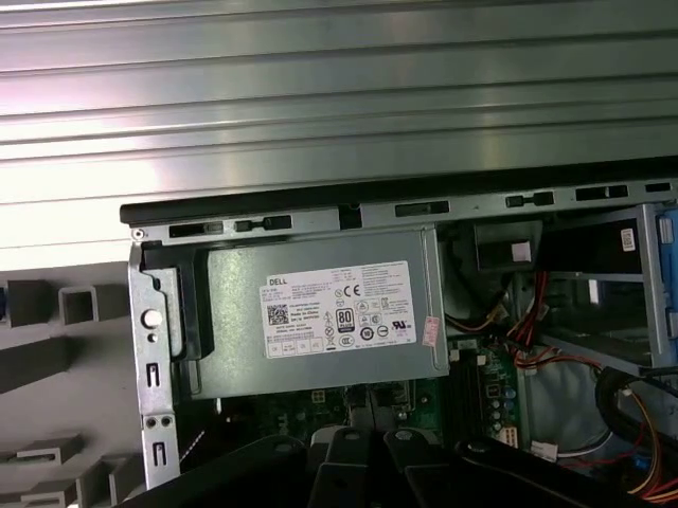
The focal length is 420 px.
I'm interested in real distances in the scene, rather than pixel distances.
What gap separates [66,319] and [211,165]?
0.17 m

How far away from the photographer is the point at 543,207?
20.7cm

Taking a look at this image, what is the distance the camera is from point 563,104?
1.226 feet

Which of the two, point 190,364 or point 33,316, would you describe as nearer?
point 190,364

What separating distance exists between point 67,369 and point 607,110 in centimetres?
53.2

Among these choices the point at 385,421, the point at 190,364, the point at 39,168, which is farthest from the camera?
the point at 39,168

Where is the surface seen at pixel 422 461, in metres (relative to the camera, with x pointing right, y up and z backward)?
(0.020, -0.049, -0.100)

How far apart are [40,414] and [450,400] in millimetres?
353

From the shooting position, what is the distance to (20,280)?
33.7 cm

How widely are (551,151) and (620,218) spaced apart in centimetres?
16.2

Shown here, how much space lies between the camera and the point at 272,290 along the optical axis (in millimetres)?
213

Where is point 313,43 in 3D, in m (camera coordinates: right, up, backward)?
(-0.023, 0.192, -0.372)

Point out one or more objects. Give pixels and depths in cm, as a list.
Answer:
- box (318, 307): 21.4 cm

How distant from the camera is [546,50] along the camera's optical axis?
14.70 inches

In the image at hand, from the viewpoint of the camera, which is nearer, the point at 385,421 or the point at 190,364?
the point at 385,421

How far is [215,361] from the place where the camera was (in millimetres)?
212

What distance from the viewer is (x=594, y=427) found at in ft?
1.20

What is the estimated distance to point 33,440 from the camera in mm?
360
